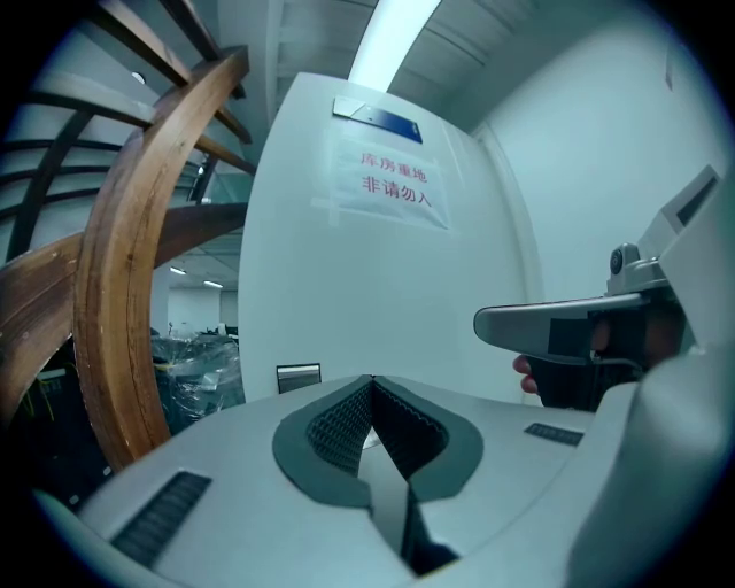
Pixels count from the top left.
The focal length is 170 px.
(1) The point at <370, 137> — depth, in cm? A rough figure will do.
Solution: Depth: 35 centimetres.
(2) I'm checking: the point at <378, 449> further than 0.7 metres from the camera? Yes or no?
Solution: No
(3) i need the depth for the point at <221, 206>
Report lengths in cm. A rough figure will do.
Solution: Somewhere near 75 centimetres.
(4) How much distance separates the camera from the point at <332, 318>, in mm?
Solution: Roughly 277 millimetres from the viewpoint.
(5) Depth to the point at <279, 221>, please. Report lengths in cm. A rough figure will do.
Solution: Depth: 26 centimetres.
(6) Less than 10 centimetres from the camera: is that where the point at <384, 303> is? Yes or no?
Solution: No
